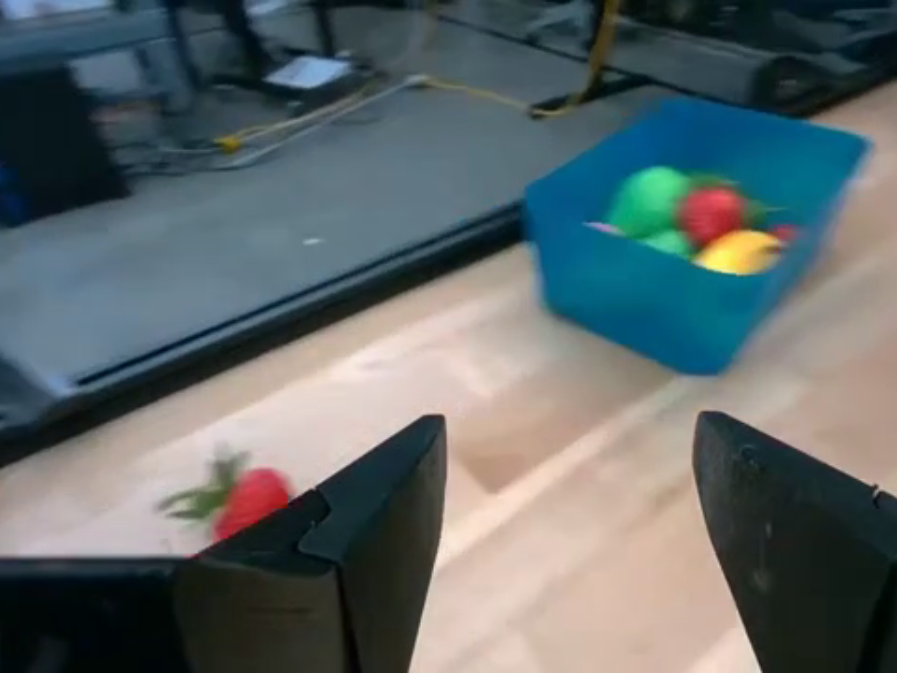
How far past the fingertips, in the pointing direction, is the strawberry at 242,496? 85 mm.
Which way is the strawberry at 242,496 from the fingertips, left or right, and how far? Left 103 mm.
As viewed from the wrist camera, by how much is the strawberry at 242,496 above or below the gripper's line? Down 69 mm.
